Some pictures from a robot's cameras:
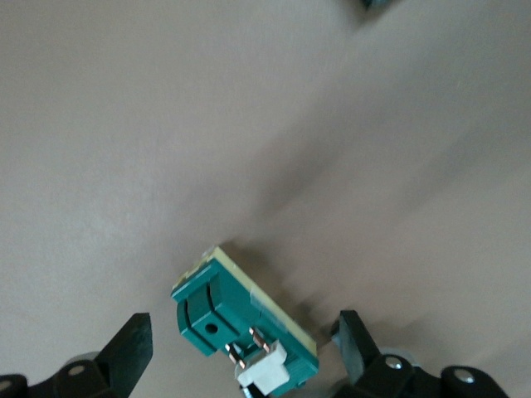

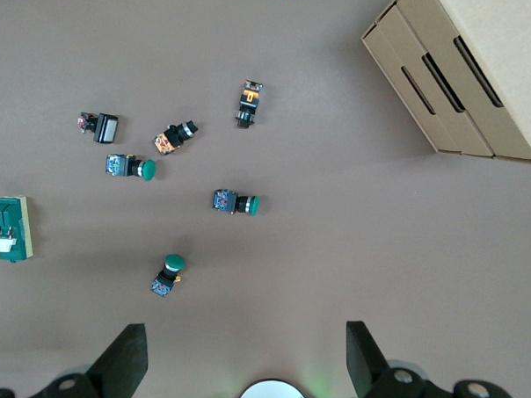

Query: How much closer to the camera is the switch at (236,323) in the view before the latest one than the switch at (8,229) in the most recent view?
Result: 41.2 centimeters
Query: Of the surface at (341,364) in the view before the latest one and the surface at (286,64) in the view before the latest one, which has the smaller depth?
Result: the surface at (286,64) in the view before the latest one
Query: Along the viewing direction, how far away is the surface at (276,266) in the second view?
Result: 65.8 centimeters
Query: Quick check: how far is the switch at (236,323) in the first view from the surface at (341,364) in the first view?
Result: 12.1 centimeters
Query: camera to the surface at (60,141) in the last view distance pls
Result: 62.6 centimeters
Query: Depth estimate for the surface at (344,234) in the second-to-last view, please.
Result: 23.4 centimeters
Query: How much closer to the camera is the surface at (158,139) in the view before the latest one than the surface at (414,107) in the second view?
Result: 34.4 centimeters
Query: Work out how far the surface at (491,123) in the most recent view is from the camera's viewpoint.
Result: 39.2 centimeters
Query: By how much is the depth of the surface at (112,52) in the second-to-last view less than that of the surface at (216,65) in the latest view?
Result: 39.0 centimeters
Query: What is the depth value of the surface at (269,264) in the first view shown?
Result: 24.5 centimeters
